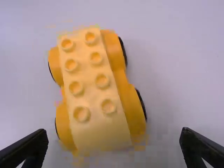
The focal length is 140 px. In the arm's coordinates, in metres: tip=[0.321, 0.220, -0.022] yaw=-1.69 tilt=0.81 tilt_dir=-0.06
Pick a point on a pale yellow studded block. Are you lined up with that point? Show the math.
Pale yellow studded block: pixel (87, 84)
Spot straight below the gripper: (113, 135)
Error right in the image ≈ -0.013 m
Error up in the image ≈ 0.030 m
Image right, in the arm's axes = (cos(yaw), sin(yaw)) = (cos(-1.69), sin(-1.69)) = (-0.119, -0.993)
Image up, in the arm's axes = (-sin(yaw), cos(yaw)) = (0.993, -0.119)
Move = error right · image right + error up · image up = -0.013 · (-0.119, -0.993) + 0.030 · (0.993, -0.119) = (0.031, 0.009) m
Goal = tip + move = (0.321, 0.220) + (0.031, 0.009) = (0.352, 0.229) m
Distance to move = √(0.031² + 0.009²) = 0.032 m
Lined up (within 0.02 m)? 0.032 ≥ 0.02, so no
